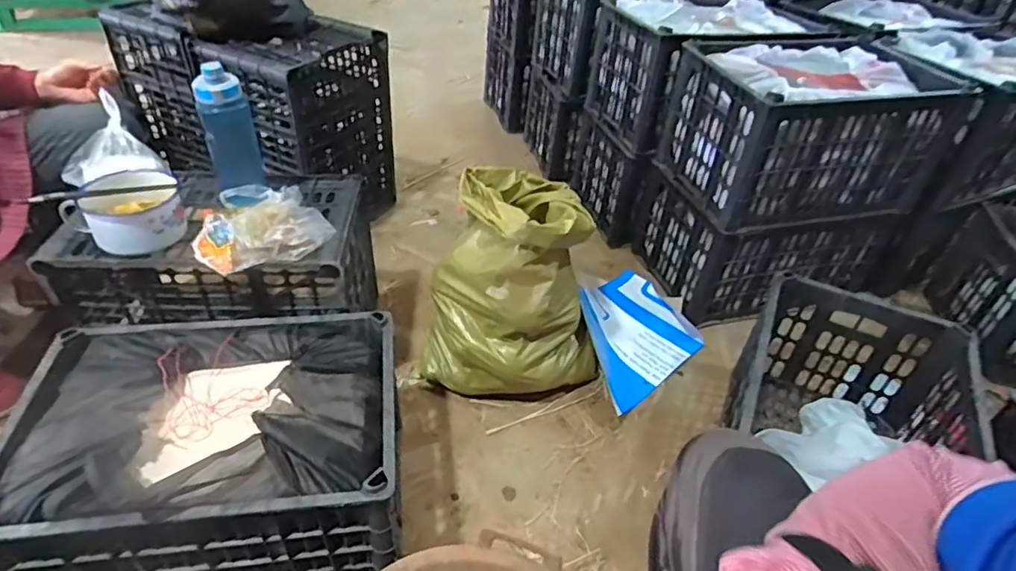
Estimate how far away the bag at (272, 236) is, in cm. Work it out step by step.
Edge pixels: (198, 261), (320, 210)
True size ≈ 22.9 cm
Size in pixels = √((320 − 198)² + (261 − 210)²) = 132 px
Focal length ≈ 580 px
Distance from the camera = focal length × true size / size in pixels = 580 × 22.9 / 132 = 100.6 cm
